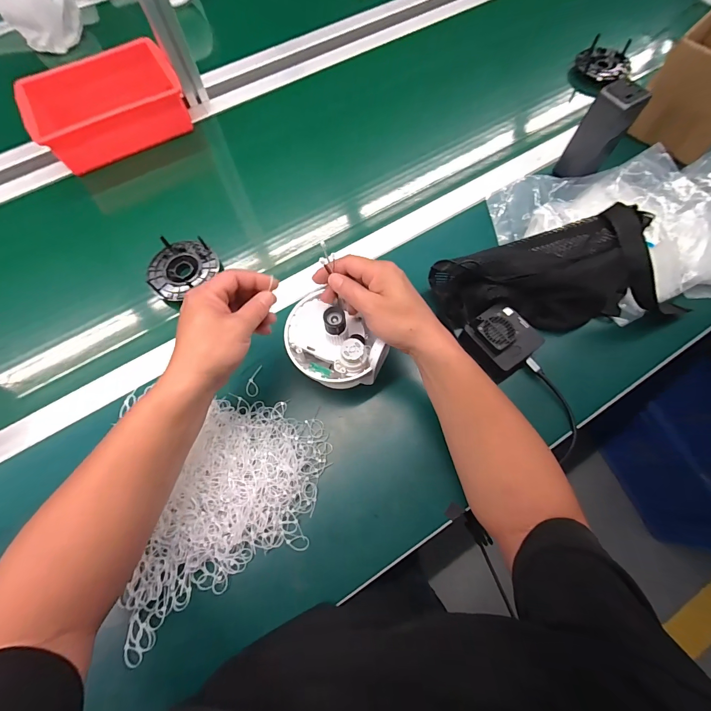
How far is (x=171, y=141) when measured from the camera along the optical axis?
0.625 m

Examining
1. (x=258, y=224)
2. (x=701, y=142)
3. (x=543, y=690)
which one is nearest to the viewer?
(x=543, y=690)

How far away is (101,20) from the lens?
0.871 meters

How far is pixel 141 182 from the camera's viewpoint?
66.3 centimetres

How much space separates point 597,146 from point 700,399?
55.0 centimetres

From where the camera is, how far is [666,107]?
493 mm

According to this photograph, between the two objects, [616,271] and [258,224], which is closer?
[616,271]

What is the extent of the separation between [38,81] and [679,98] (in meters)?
0.999

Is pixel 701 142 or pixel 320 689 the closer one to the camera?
pixel 320 689

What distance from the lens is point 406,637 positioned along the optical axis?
266mm

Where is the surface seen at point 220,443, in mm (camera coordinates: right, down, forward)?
(-157, 102, 395)

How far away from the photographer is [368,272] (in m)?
0.340

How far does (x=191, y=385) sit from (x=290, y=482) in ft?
0.543

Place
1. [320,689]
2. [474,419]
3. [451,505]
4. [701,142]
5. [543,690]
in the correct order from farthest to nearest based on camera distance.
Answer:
1. [701,142]
2. [451,505]
3. [474,419]
4. [320,689]
5. [543,690]

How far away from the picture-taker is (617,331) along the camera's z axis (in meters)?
0.448

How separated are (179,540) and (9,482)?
24.0 centimetres

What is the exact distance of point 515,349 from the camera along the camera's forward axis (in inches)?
16.35

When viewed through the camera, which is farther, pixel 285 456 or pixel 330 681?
pixel 285 456

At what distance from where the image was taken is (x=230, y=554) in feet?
1.212

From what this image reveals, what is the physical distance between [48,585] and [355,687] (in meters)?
0.228

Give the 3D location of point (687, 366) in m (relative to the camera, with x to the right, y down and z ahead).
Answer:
(0.664, 0.023, 0.679)

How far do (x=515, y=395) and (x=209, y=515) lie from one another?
0.396 meters

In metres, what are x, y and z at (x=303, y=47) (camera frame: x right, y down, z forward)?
(-0.106, -0.627, 0.692)
